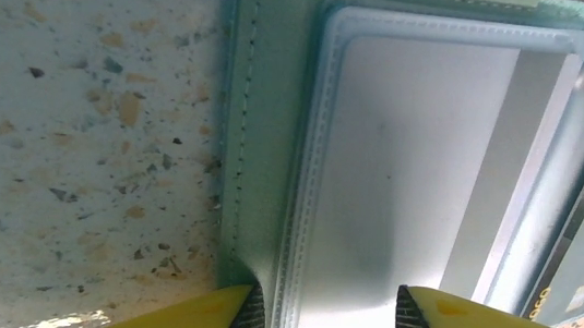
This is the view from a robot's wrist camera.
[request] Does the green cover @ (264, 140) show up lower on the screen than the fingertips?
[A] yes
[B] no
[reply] [B] no
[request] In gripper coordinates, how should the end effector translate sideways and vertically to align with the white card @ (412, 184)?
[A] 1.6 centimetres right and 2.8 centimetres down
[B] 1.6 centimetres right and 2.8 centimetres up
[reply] [B] 1.6 centimetres right and 2.8 centimetres up
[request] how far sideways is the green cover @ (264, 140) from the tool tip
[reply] 1.2 centimetres left
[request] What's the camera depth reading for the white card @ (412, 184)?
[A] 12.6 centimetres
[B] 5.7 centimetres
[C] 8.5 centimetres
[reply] [C] 8.5 centimetres
